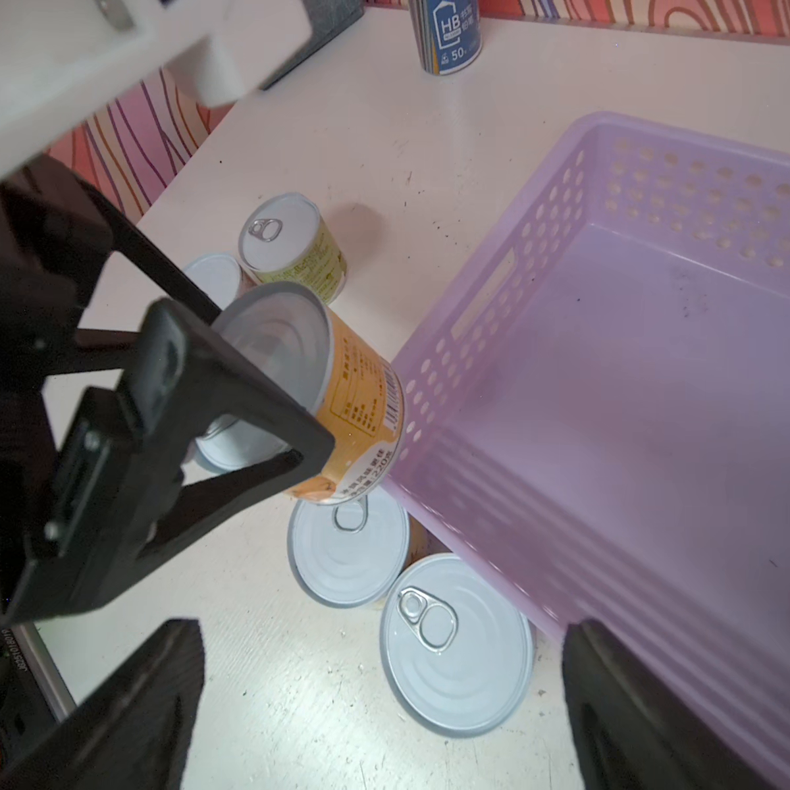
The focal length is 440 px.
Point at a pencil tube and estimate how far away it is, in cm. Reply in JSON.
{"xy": [451, 35], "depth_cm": 43.6}
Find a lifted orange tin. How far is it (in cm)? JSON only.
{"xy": [353, 382], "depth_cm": 16.7}
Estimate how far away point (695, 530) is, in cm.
25.6
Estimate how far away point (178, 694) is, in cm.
8.7
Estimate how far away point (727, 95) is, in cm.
36.7
